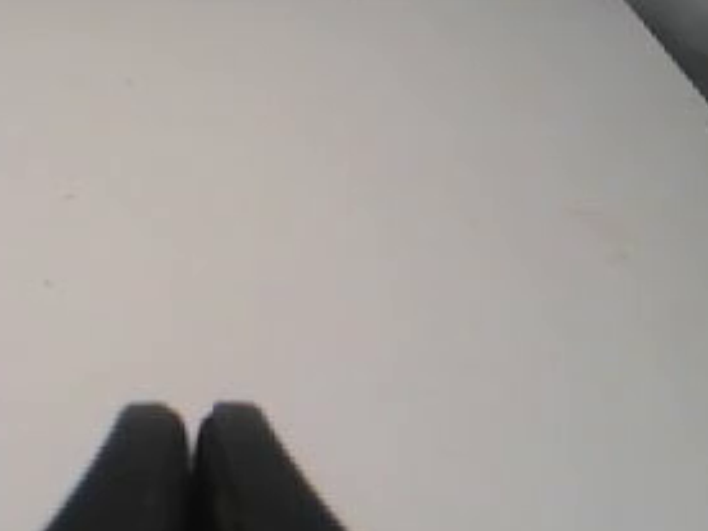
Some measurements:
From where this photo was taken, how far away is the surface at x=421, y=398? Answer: 43.0 centimetres
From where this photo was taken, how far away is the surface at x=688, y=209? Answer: 55.4 centimetres
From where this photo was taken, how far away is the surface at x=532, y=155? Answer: 58.2 centimetres
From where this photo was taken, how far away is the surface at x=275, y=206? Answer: 52.5 centimetres
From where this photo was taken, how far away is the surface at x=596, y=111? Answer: 62.5 centimetres
